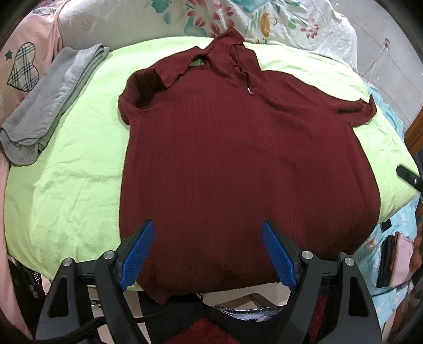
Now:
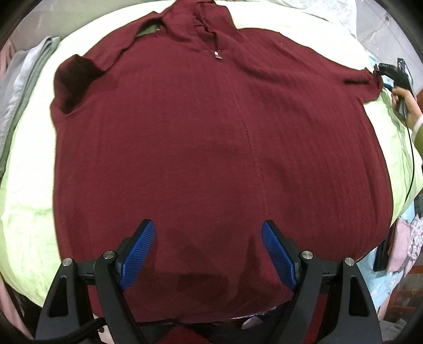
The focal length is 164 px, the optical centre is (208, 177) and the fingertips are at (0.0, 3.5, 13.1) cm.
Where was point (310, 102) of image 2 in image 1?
[312, 125]
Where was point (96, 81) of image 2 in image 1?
[160, 93]
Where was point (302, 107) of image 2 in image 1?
[306, 128]
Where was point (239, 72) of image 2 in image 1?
[264, 104]
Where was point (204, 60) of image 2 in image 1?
[240, 94]
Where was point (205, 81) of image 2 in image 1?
[243, 108]
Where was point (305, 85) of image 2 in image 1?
[308, 114]
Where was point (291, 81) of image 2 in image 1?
[299, 111]
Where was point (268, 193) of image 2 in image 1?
[284, 186]
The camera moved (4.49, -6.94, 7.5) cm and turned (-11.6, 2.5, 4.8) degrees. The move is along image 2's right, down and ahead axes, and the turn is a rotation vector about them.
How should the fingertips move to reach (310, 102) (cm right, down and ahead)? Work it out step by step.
In image 1: (312, 125)
Lens distortion: large, but it has little effect on this depth
Without the rotation = (312, 125) rotated by (11.6, -2.5, -4.8) degrees = (305, 78)
Parallax in y = 78 − 102 = -24 px
Pixels from centre = 78 − 177 = -99 px
Depth = (focal length × move down − pixels from centre × move ahead) ÷ parallax = (164 × (-6.94) − (-99) × 7.5) ÷ (-24) = (-1138.16 − (-742.5)) ÷ (-24) = -395.66 ÷ (-24) = 16.5 cm
Right of the camera ≈ 13.3 cm
Down from the camera ≈ -9.8 cm
Offset = (right, down, depth) − fingertips = (13.3, -9.8, 16.5) − (0.0, 3.5, 13.1) = (13.3, -13.3, 3.4) cm
Between the fingers? no
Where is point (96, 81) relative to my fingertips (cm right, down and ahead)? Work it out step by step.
In image 1: (160, 93)
Lens distortion: too large to triangulate
Depth ≈ 18.1 cm
Right of the camera ≈ -17.7 cm
Down from the camera ≈ -15.3 cm
Offset = (right, down, depth) − fingertips = (-17.7, -15.3, 18.1) − (0.0, 3.5, 13.1) = (-17.7, -18.8, 5.0) cm
Between the fingers? no
